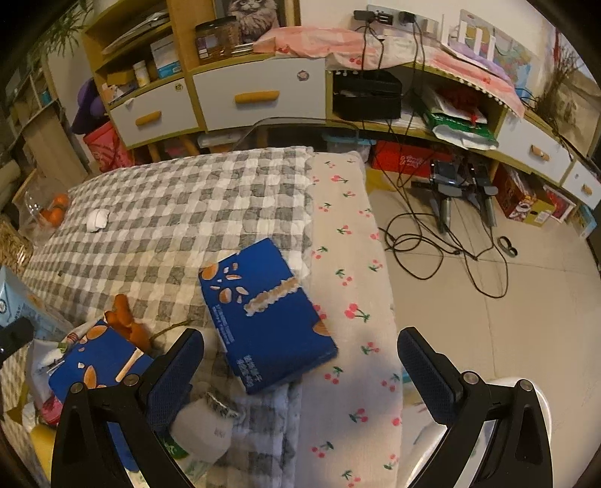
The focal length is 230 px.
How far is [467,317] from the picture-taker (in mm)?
446

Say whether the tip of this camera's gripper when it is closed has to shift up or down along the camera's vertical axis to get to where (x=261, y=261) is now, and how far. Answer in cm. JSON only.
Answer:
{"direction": "up", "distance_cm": 3.9}

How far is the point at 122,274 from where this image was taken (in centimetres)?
18.4

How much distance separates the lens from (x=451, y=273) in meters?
0.511

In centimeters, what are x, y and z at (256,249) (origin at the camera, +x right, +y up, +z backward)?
(-3.1, 1.0, -15.7)

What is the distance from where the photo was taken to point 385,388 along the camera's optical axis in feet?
0.432

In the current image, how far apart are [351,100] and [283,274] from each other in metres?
0.585

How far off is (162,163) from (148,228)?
0.148 metres

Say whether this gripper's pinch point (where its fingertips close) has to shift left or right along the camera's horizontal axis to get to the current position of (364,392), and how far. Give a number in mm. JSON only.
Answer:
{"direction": "right", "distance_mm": 40}

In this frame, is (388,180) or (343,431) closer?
(343,431)

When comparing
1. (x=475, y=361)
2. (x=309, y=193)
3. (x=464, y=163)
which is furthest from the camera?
(x=464, y=163)

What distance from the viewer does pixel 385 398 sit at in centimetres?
12.8

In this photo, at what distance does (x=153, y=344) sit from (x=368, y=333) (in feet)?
0.538

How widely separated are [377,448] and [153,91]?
894 millimetres

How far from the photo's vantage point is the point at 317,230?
0.204 meters

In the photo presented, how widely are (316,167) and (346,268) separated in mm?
137

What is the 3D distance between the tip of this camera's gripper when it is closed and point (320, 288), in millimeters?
49

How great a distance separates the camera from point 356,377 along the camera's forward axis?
13.8cm

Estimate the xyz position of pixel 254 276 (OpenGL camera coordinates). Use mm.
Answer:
(-30, -8, -144)

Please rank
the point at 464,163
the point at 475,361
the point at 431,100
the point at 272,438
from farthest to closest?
the point at 464,163
the point at 431,100
the point at 475,361
the point at 272,438

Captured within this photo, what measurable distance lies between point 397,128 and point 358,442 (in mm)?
689

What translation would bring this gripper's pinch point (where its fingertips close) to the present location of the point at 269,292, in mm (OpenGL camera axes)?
(-20, 19, -8)

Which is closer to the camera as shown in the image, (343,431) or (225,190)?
(343,431)

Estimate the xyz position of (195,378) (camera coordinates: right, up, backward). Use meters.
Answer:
(-0.074, -0.079, -0.134)

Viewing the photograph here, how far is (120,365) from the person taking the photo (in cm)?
10.0

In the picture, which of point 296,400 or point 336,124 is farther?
point 336,124

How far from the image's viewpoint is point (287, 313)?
13.0 cm
